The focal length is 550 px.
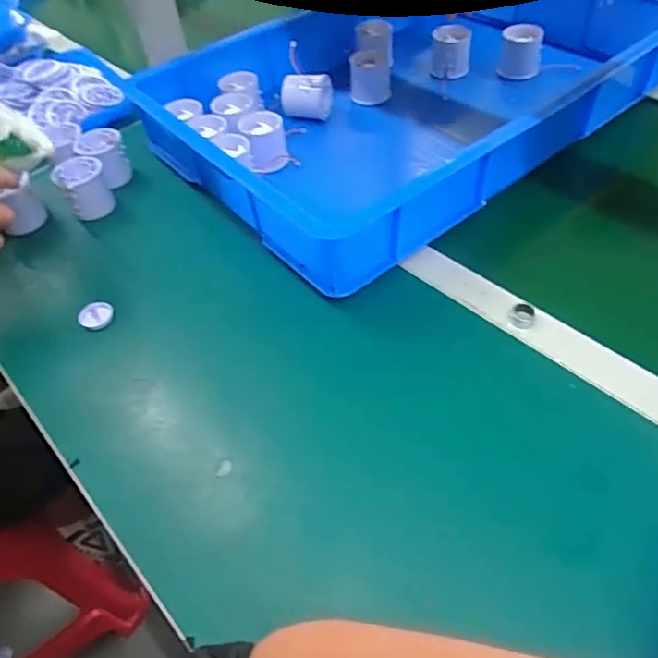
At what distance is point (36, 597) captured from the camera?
1134 mm

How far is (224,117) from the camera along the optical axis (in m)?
0.650

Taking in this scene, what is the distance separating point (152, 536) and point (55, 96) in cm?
65.4

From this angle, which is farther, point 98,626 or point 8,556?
point 98,626

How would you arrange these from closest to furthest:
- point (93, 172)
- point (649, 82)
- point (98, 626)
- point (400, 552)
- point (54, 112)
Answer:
point (400, 552), point (93, 172), point (649, 82), point (54, 112), point (98, 626)

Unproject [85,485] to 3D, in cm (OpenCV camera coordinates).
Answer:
(-18.8, 12.1, 42.7)

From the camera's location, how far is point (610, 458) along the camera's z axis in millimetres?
408

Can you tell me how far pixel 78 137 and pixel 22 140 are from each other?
0.481 ft

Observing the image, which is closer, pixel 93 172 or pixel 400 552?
pixel 400 552

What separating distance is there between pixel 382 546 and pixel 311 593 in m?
0.062

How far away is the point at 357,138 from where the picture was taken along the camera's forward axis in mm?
714

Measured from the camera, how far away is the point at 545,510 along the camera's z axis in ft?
1.321

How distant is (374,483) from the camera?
0.450 m

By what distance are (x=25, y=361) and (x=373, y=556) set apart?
1.146 ft

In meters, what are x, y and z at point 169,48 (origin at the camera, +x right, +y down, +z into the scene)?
(-0.197, -0.347, 0.685)

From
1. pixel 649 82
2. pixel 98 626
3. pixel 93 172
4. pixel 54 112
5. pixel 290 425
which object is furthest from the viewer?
pixel 98 626

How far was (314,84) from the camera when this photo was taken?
2.245 ft

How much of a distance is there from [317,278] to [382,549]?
0.247 m

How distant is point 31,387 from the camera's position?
48.5 centimetres

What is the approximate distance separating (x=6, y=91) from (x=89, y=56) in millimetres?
158

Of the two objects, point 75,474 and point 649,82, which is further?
point 649,82

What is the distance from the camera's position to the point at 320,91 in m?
0.689

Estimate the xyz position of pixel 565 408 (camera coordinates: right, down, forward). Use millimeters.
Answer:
(186, 62, 435)
